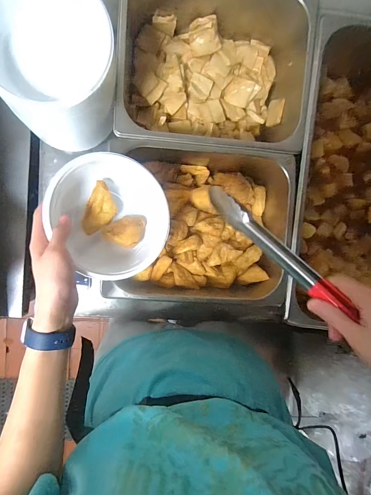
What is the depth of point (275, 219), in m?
0.475
